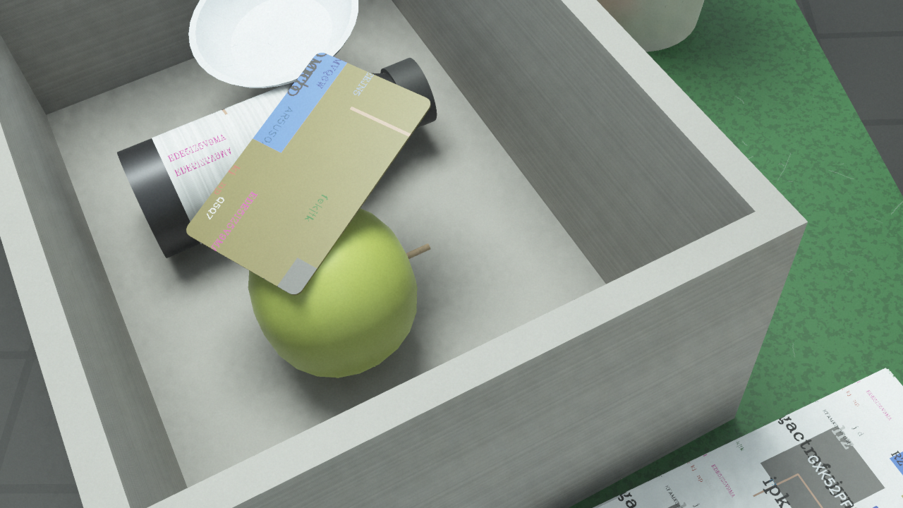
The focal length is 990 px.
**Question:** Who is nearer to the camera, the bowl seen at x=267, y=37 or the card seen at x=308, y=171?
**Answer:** card

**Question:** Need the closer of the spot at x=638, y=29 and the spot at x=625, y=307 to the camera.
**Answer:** spot at x=625, y=307

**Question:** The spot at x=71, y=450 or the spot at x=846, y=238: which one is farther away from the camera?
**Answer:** spot at x=846, y=238

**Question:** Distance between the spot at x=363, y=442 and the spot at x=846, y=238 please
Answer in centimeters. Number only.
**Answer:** 25.8

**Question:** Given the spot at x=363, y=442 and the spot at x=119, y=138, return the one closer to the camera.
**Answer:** spot at x=363, y=442

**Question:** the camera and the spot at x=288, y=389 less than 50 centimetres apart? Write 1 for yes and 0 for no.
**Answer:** 1

